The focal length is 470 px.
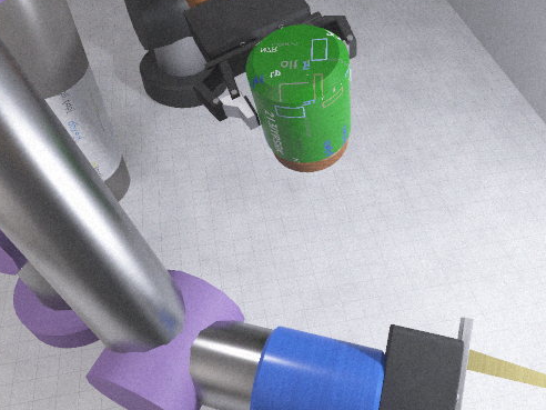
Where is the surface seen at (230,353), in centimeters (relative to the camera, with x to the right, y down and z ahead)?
(-2.7, 9.4, 29.9)

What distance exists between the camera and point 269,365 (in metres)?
0.289

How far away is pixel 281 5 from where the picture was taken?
381 mm

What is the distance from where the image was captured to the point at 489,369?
0.285 m

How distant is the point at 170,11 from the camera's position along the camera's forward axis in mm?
540

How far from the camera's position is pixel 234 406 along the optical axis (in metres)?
0.297

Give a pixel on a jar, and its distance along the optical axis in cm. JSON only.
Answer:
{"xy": [302, 96], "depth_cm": 29.6}

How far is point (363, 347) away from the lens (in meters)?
0.303

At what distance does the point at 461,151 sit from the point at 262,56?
0.361 m

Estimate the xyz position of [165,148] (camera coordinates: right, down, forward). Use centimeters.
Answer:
(-13.1, -7.0, 58.8)

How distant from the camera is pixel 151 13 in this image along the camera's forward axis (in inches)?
20.98

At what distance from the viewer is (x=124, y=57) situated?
708mm
